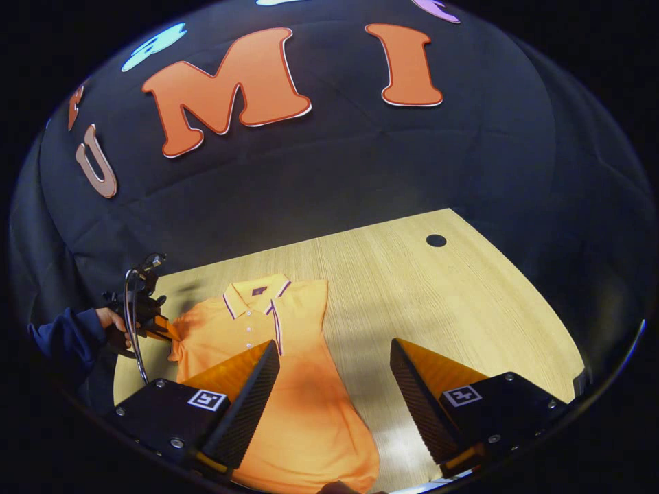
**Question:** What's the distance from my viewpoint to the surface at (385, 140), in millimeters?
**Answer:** 434 mm from the camera.

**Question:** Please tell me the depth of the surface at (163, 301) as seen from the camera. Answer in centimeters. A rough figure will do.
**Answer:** The depth is 51 cm.

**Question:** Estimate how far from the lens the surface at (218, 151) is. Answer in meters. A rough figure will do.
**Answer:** The surface at (218, 151) sits about 0.39 m away.

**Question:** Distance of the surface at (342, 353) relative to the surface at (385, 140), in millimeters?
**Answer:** It comes to 496 mm.

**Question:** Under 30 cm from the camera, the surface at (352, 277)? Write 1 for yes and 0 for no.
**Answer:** 0

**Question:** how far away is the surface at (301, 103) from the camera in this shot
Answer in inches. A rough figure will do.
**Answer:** I'd estimate 14 in.

